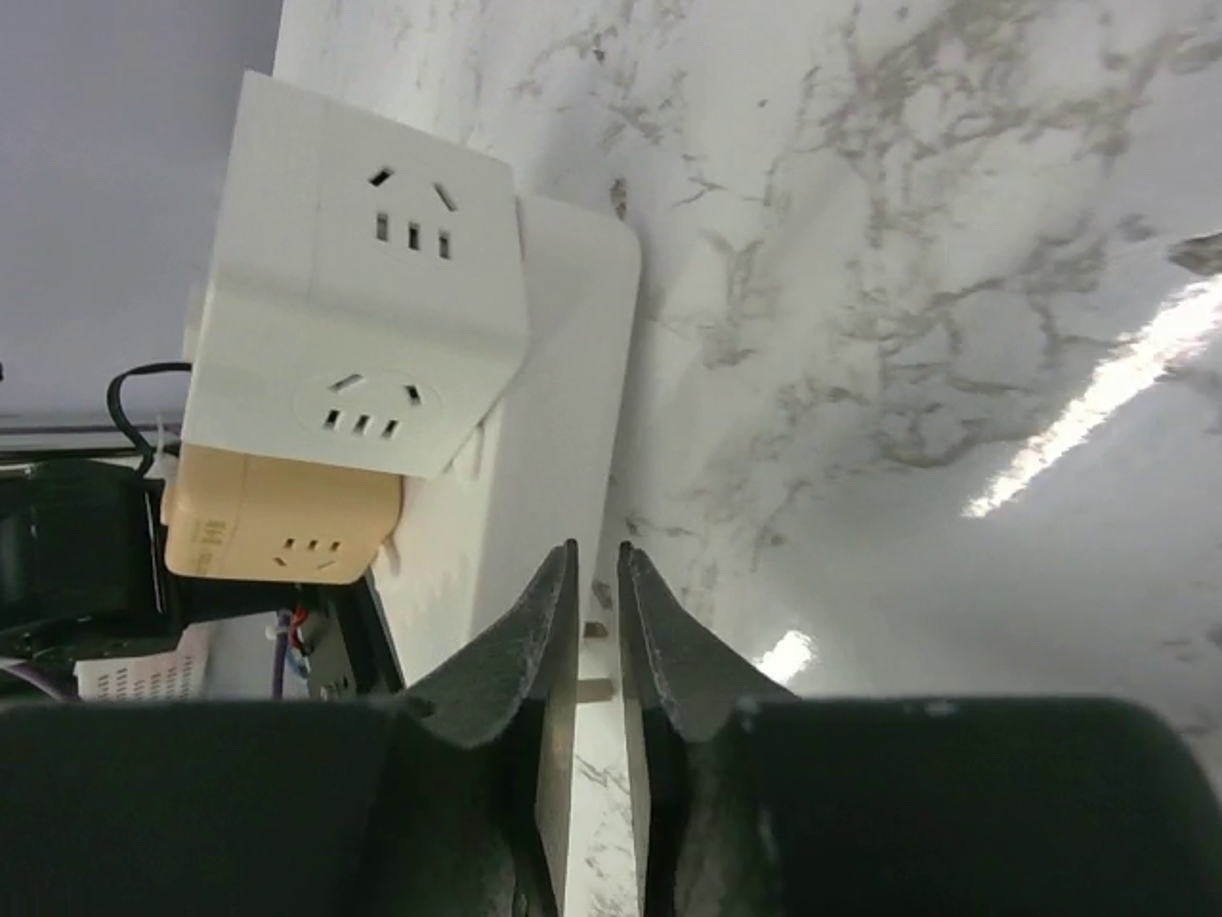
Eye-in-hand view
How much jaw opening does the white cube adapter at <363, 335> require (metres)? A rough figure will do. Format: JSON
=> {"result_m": 0.05}
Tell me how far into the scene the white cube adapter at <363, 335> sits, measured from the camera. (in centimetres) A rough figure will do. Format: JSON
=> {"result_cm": 13}
